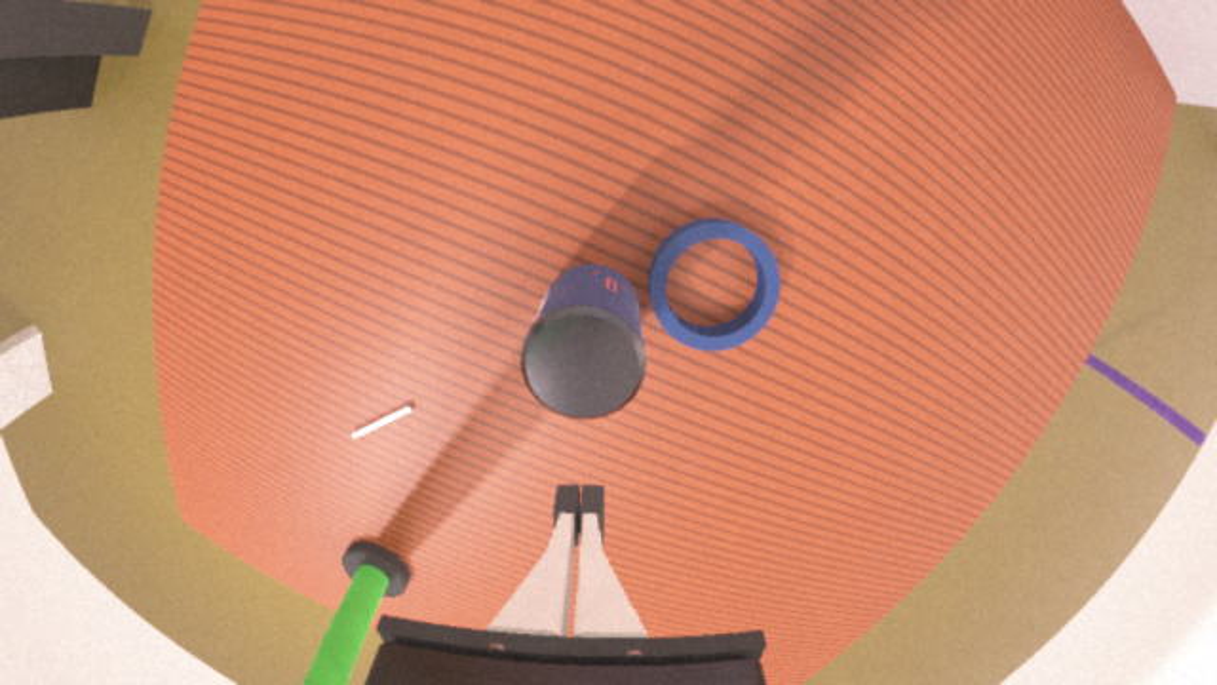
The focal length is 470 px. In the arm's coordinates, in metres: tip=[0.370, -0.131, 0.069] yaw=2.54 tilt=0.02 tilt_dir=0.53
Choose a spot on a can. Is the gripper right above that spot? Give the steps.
Can: pixel (586, 345)
Going straight down, the gripper lands at: (593, 371)
Offset right in the image: about -0.004 m
Offset up in the image: about 0.017 m
Image right, in the arm's axes = (cos(yaw), sin(yaw)) = (cos(2.54), sin(2.54)) = (-0.824, 0.566)
Image up, in the arm's axes = (-sin(yaw), cos(yaw)) = (-0.566, -0.824)
Move = offset right * image right + offset up * image up = -0.004 * (-0.824, 0.566) + 0.017 * (-0.566, -0.824) = (-0.006, -0.016) m
Target = tip + move = (0.370, -0.131) + (-0.006, -0.016) = (0.364, -0.147) m
Distance to move = sqrt((-0.006)^2 + (-0.016)^2) = 0.017 m
Lined up (within 0.02 m)? 0.017 < 0.02, so yes
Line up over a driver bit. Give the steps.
Driver bit: pixel (383, 421)
Going straight down, the gripper lands at: (593, 371)
Offset right in the image: about -0.206 m
Offset up in the image: about -0.110 m
Image right, in the arm's axes = (cos(yaw), sin(yaw)) = (cos(2.54), sin(2.54)) = (-0.824, 0.566)
Image up, in the arm's axes = (-sin(yaw), cos(yaw)) = (-0.566, -0.824)
Move = offset right * image right + offset up * image up = -0.206 * (-0.824, 0.566) + (-0.110) * (-0.566, -0.824) = (0.232, -0.026) m
Target = tip + move = (0.370, -0.131) + (0.232, -0.026) = (0.602, -0.157) m
Distance to move = sqrt(0.232^2 + (-0.026)^2) = 0.233 m
Already lined up (within 0.02 m)? 0.233 >= 0.02, so no
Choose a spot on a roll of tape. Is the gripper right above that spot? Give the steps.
Roll of tape: pixel (740, 322)
Going straight down, the gripper lands at: (593, 371)
Offset right in the image: about 0.111 m
Offset up in the image: about -0.003 m
Image right, in the arm's axes = (cos(yaw), sin(yaw)) = (cos(2.54), sin(2.54)) = (-0.824, 0.566)
Image up, in the arm's axes = (-sin(yaw), cos(yaw)) = (-0.566, -0.824)
Move = offset right * image right + offset up * image up = 0.111 * (-0.824, 0.566) + (-0.003) * (-0.566, -0.824) = (-0.090, 0.065) m
Target = tip + move = (0.370, -0.131) + (-0.090, 0.065) = (0.280, -0.066) m
Distance to move = sqrt((-0.090)^2 + 0.065^2) = 0.111 m
Lined up (within 0.02 m)? 0.111 >= 0.02, so no
